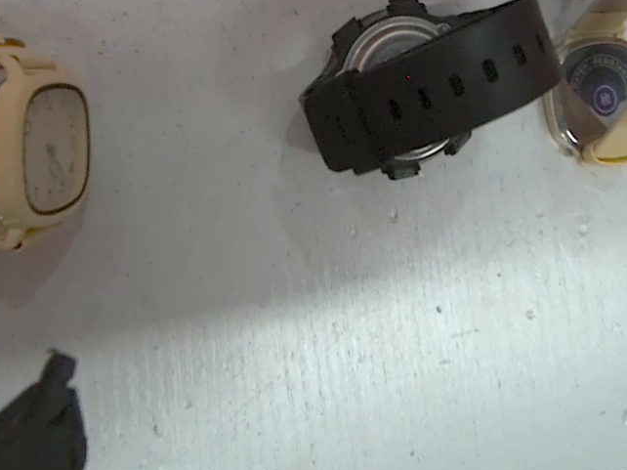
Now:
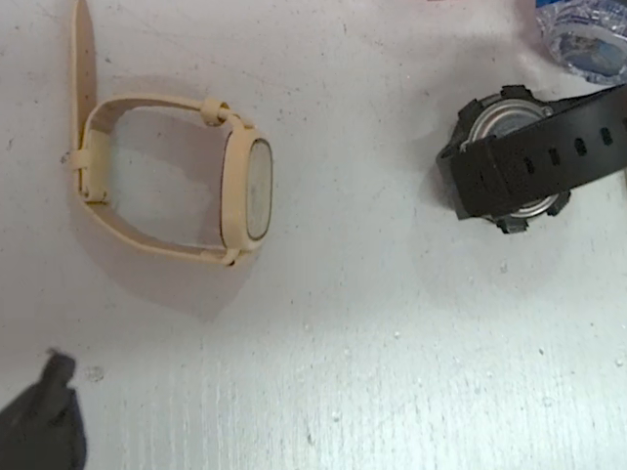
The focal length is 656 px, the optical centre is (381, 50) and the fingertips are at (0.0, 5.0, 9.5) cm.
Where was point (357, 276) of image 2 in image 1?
[210, 238]
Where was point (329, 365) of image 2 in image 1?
[178, 345]
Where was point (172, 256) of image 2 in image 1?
out of view
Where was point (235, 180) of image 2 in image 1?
[7, 143]
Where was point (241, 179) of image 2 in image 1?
[16, 141]
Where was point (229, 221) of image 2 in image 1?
out of view
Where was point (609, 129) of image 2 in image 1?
[495, 61]
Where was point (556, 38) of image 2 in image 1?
out of view
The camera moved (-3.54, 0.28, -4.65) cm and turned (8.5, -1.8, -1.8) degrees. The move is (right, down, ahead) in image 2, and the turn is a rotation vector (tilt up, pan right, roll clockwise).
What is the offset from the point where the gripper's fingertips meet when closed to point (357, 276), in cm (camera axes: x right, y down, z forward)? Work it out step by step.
In image 1: (210, 238)
Lens distortion: small
Corrected for the turn = (210, 238) rotated by (-8.5, 1.8, 1.8) degrees = (215, 341)
Shift in x = 215 − 357 = -142 px
Pixels from centre = 215 − 381 = -166 px
Depth = (focal length × move right − pixels from centre × move ahead) / shift = (656 × (-3.54) − (-166) × (-4.65)) / (-142) = (-2322.24 − 771.9) / (-142) = -3094.14 / (-142) = 21.8 cm
Right of the camera ≈ -0.8 cm
Down from the camera ≈ 7.0 cm
Offset = (right, down, depth) − fingertips = (-0.8, 7.0, 21.8) − (0.0, 5.0, 9.5) = (-0.8, 2.0, 12.3) cm
Between the fingers? no
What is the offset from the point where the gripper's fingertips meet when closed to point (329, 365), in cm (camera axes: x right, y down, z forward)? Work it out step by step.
In image 1: (178, 345)
Lens distortion: small
Corrected for the turn = (178, 345) rotated by (-8.5, 1.8, 1.8) degrees = (173, 461)
Shift in x = 173 − 329 = -156 px
Pixels from centre = 173 − 381 = -208 px
Depth = (focal length × move right − pixels from centre × move ahead) / shift = (656 × (-3.54) − (-208) × (-4.65)) / (-156) = (-2322.24 − 967.2) / (-156) = -3289.44 / (-156) = 21.1 cm
Right of the camera ≈ -1.7 cm
Down from the camera ≈ 9.5 cm
Offset = (right, down, depth) − fingertips = (-1.7, 9.5, 21.1) − (0.0, 5.0, 9.5) = (-1.7, 4.5, 11.6) cm
Between the fingers? no
